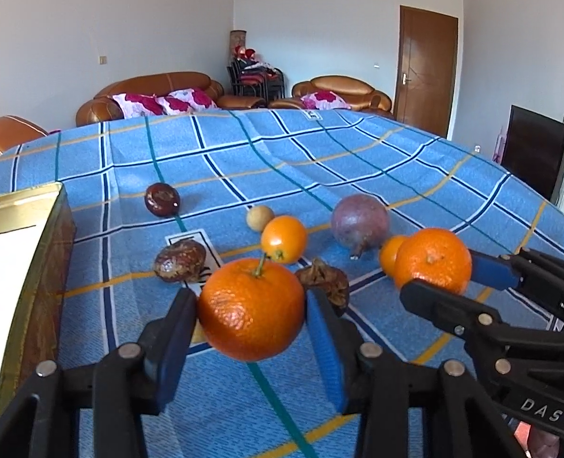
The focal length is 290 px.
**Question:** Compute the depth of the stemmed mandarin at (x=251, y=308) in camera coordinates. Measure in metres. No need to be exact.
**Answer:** 0.11

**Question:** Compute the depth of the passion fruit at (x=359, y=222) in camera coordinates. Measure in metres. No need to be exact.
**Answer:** 0.23

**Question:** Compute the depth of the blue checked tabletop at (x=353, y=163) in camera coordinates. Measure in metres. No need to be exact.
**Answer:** 0.44

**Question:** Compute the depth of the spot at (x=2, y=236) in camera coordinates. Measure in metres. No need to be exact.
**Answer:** 0.21

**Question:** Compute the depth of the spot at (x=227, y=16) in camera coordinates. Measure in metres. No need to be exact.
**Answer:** 3.56

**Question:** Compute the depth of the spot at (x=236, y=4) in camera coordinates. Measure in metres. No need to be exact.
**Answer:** 3.58

